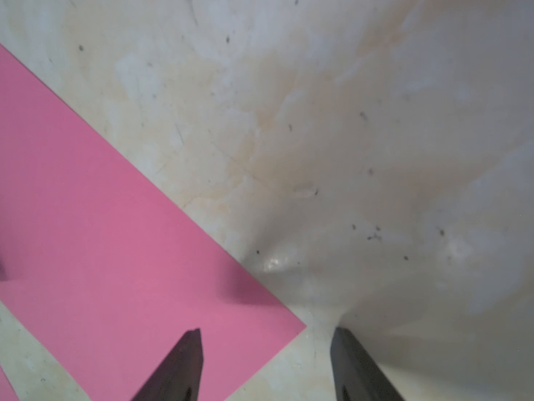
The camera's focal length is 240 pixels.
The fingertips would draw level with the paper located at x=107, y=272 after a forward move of 4 centimeters.
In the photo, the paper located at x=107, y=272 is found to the left of the gripper.
